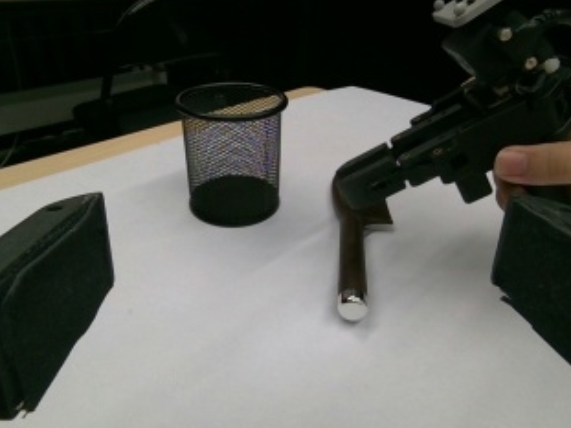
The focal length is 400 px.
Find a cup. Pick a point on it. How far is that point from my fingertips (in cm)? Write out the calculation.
Where the fingertips would meet: at (312, 214), depth: about 11.2 cm
Cup: at (219, 184), depth: about 32.0 cm
Forward = object depth - fingertip depth = 32.0 - 11.2 = 20.8 cm
Right of the fingertips: about -5.6 cm
Down from the fingertips: about -2.1 cm
Straight-line distance = sqrt(forward^2 + right^2 + down^2) = sqrt(20.8^2 + (-5.6)^2 + (-2.1)^2) = 21.6 cm
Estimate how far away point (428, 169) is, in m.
0.239
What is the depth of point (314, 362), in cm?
22.8
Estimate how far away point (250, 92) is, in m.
0.352
